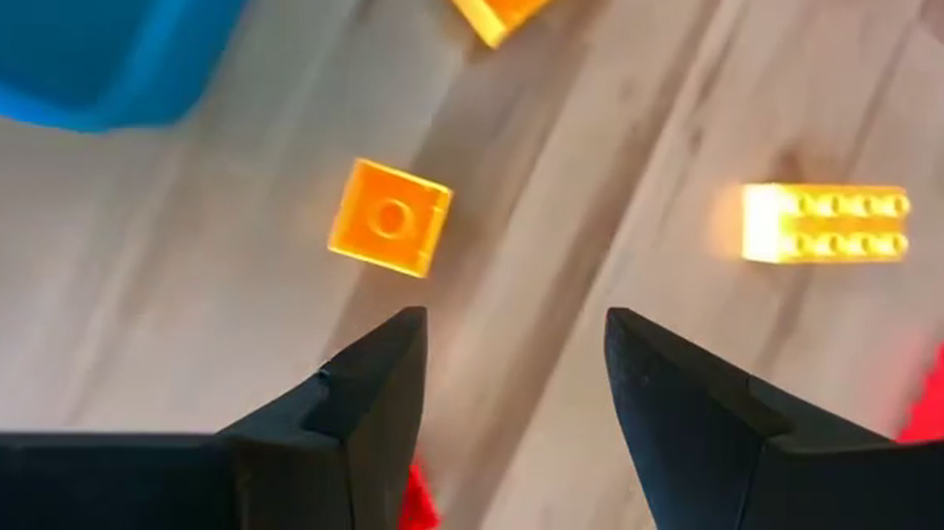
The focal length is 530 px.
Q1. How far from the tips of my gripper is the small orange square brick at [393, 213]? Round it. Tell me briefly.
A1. About 9 cm.

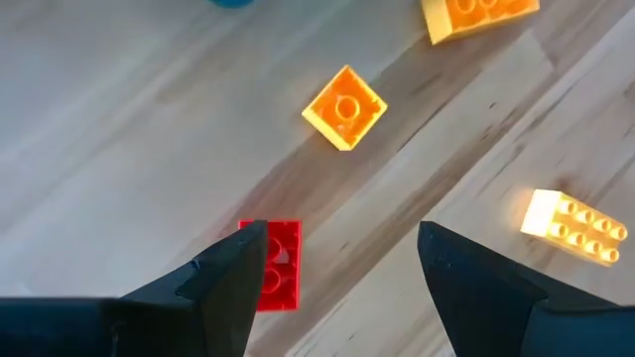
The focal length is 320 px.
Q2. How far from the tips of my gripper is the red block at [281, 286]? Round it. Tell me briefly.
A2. About 8 cm.

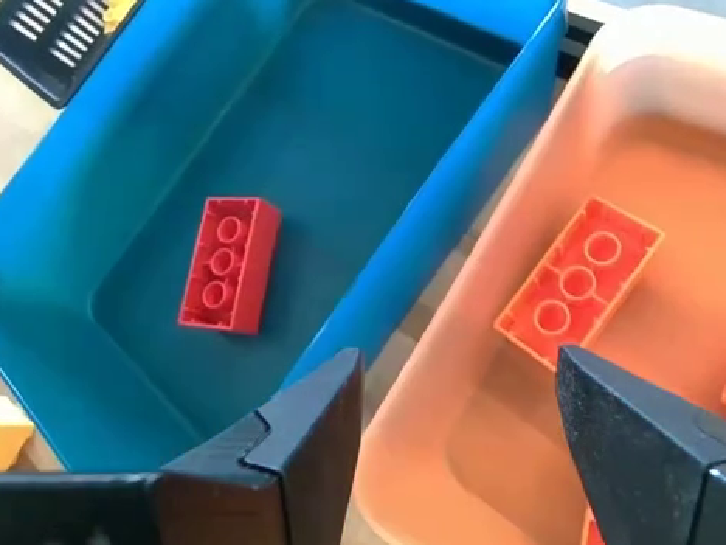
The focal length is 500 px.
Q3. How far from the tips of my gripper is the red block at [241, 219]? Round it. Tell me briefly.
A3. About 18 cm.

